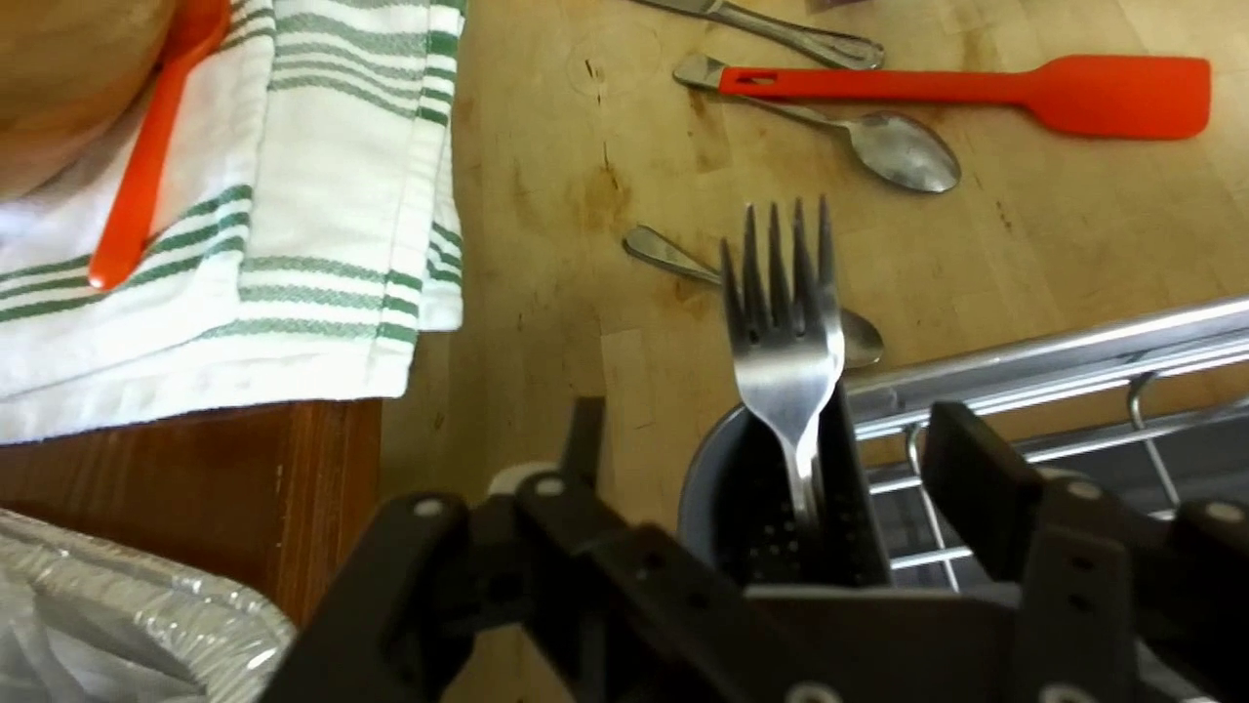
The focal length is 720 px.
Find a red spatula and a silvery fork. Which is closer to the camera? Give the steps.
Red spatula: at (1099, 96), depth ≈ 38.9 cm
Silvery fork: at (786, 340), depth ≈ 19.7 cm
Depths: 19.7 < 38.9
Closer: silvery fork
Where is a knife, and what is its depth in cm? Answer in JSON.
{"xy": [839, 50], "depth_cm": 44.3}
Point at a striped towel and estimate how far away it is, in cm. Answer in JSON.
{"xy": [344, 279], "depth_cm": 26.6}
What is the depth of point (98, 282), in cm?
27.5
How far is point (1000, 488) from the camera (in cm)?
13.0
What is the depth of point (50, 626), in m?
0.166
